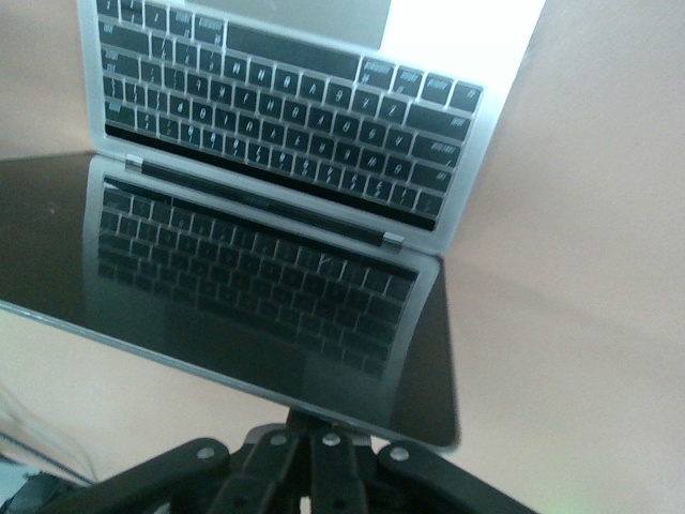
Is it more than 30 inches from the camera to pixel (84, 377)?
No
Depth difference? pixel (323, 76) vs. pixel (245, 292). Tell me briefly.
By about 3.1 inches.
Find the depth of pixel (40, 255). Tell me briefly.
Depth: 7.2 inches.
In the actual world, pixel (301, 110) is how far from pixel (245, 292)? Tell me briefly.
roughly 6.0 inches
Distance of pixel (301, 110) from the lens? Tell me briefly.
I'd estimate 11.4 inches.
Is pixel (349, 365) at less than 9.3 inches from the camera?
Yes
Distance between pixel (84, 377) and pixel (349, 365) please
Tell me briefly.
Around 19.0 inches.
